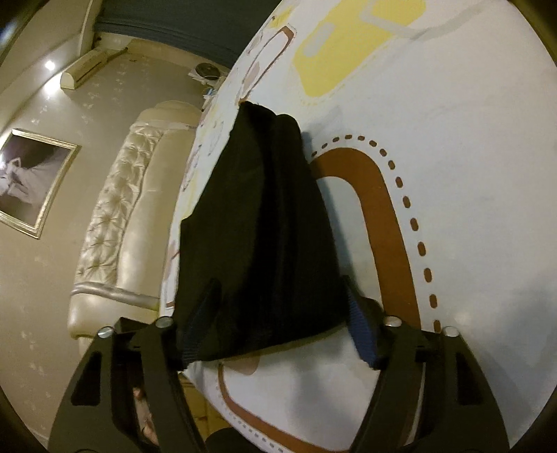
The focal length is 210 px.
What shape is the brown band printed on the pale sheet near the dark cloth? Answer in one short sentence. The brown band is curved like an arch.
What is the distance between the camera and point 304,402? about 10.1 centimetres
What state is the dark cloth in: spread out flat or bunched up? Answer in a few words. Bunched up, not flat
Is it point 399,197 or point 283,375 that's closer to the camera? point 399,197
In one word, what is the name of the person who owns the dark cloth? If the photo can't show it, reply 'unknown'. Unknown
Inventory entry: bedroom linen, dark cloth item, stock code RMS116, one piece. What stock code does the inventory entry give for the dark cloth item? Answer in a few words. Stock code RMS116
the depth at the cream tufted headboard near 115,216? about 97.4 centimetres
